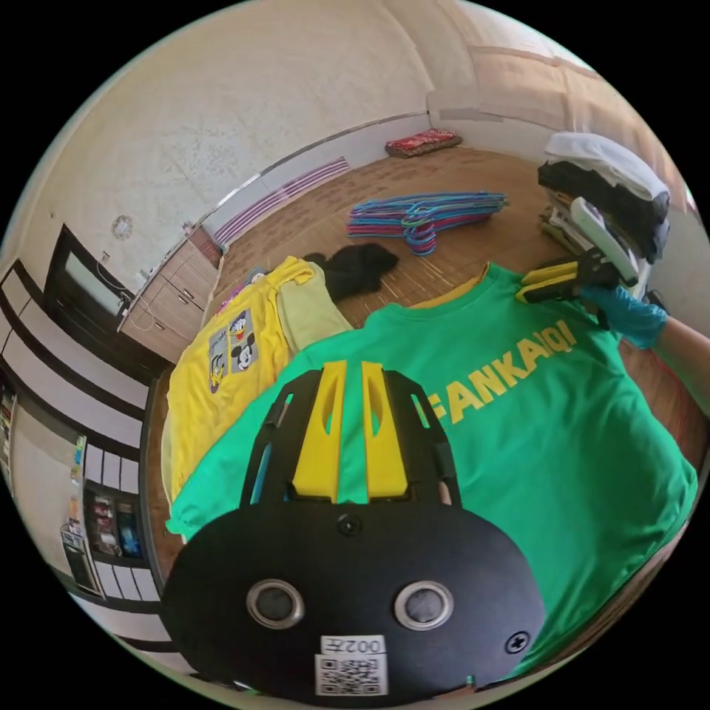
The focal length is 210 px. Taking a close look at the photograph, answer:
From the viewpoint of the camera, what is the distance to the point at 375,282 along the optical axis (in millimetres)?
471

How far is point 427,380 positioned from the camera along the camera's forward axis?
11.31 inches

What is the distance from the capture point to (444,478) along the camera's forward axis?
0.06m

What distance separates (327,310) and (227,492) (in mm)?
391

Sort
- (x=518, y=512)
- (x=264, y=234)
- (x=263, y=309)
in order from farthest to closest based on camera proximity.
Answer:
1. (x=264, y=234)
2. (x=263, y=309)
3. (x=518, y=512)

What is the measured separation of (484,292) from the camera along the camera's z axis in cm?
35.5

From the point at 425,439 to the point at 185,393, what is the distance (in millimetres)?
634

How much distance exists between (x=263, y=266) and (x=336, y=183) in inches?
41.98

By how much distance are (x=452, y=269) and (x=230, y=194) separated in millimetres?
1972

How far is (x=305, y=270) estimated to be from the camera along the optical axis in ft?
1.48

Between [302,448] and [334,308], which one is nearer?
[302,448]

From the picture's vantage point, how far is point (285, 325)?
427 millimetres

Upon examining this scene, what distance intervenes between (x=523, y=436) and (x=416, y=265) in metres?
0.44

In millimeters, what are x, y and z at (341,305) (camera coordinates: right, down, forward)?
(-40, -134, 494)

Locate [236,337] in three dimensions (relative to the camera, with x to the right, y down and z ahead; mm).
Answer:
(-334, -65, 515)

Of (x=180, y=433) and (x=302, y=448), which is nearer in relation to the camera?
(x=302, y=448)

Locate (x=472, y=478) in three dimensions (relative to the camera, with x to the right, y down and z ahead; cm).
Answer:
(14.9, 15.2, 22.0)

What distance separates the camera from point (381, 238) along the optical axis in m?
0.60

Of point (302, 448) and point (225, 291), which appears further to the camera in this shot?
point (225, 291)

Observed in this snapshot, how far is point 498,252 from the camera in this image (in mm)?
410

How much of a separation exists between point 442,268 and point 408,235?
0.11m

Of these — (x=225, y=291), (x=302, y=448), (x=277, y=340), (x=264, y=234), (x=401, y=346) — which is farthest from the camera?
(x=264, y=234)

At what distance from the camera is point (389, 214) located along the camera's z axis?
0.52 metres
